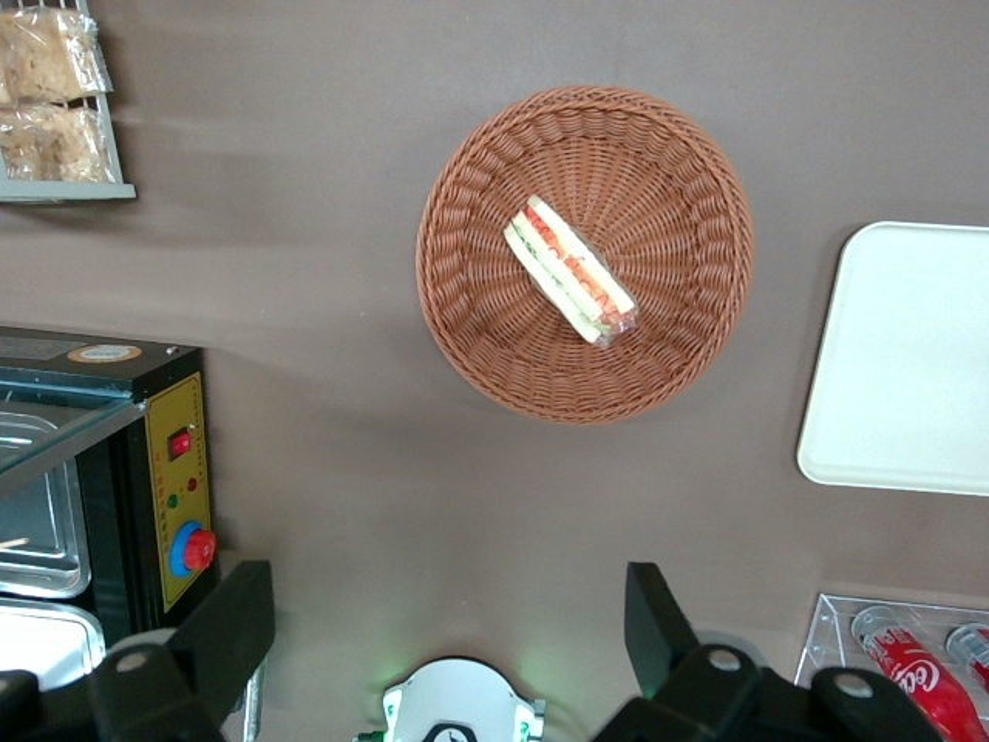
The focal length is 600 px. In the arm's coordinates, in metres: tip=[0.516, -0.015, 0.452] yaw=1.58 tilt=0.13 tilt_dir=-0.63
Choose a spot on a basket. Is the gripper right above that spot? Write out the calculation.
Basket: pixel (464, 308)
Going straight down, the gripper lands at: (518, 312)
Gap right in the image ≈ -0.052 m
Gap up in the image ≈ 0.005 m
Image right, in the arm's axes = (cos(yaw), sin(yaw)) = (cos(1.58), sin(1.58)) = (-0.009, 1.000)
Image up, in the arm's axes = (-sin(yaw), cos(yaw)) = (-1.000, -0.009)
Move = gap right × image right + gap up × image up = -0.052 × (-0.009, 1.000) + 0.005 × (-1.000, -0.009) = (-0.005, -0.052) m
Target = tip + move = (0.516, -0.015) + (-0.005, -0.052) = (0.511, -0.067) m
Length of the move = √((-0.005)² + (-0.052)²) = 0.052 m
Lined up (within 0.02 m)? 0.052 ≥ 0.02, so no
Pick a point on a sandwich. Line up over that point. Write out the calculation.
Sandwich: pixel (567, 271)
Going straight down, the gripper lands at: (518, 312)
Gap right in the image ≈ 0.043 m
Gap up in the image ≈ 0.047 m
Image right, in the arm's axes = (cos(yaw), sin(yaw)) = (cos(1.58), sin(1.58)) = (-0.009, 1.000)
Image up, in the arm's axes = (-sin(yaw), cos(yaw)) = (-1.000, -0.009)
Move = gap right × image right + gap up × image up = 0.043 × (-0.009, 1.000) + 0.047 × (-1.000, -0.009) = (-0.047, 0.043) m
Target = tip + move = (0.516, -0.015) + (-0.047, 0.043) = (0.469, 0.028) m
Length of the move = √((-0.047)² + 0.043²) = 0.064 m
Lined up already (within 0.02 m)? 0.064 ≥ 0.02, so no
